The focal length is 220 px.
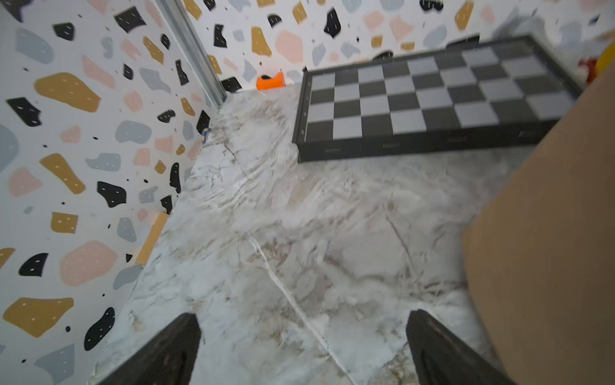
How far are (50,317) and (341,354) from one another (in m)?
0.331

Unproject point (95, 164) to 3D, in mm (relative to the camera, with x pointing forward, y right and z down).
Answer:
(293, -285, -45)

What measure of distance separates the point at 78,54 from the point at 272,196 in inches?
11.86

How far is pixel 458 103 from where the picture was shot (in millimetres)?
283

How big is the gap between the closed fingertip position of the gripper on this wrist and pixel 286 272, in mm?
159

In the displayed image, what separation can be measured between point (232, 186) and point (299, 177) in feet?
0.356

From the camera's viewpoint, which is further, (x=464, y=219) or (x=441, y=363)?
(x=464, y=219)

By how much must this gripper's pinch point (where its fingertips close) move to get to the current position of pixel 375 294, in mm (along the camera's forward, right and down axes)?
(125, 73, 40)

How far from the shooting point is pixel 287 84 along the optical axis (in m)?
0.493

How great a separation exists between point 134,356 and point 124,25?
0.457m

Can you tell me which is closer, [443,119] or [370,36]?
[443,119]

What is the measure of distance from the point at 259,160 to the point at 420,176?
24.0 centimetres

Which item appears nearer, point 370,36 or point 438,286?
point 438,286

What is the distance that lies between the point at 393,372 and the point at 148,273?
1.008ft

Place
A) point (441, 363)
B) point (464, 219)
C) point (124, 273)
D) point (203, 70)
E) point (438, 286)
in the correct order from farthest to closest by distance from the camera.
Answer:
point (203, 70) > point (124, 273) > point (464, 219) > point (438, 286) > point (441, 363)

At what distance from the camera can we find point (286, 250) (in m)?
0.265

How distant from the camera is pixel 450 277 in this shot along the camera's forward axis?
215mm

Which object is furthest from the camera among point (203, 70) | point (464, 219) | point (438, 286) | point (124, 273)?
point (203, 70)

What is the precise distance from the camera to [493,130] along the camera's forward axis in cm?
26.0

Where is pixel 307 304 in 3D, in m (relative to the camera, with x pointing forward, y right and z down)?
(0.228, 0.003, 0.104)

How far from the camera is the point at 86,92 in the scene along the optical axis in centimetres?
28.5

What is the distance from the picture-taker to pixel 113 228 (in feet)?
1.027

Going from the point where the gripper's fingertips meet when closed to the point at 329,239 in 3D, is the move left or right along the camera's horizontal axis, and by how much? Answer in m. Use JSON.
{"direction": "right", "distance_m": 0.031}

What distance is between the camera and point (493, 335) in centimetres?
16.7

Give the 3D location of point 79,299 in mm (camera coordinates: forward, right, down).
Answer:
(273, -286, 119)

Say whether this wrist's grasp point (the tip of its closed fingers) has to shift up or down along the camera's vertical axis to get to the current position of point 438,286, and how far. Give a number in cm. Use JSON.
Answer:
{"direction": "down", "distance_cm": 3.0}

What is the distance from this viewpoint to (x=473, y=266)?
0.193m
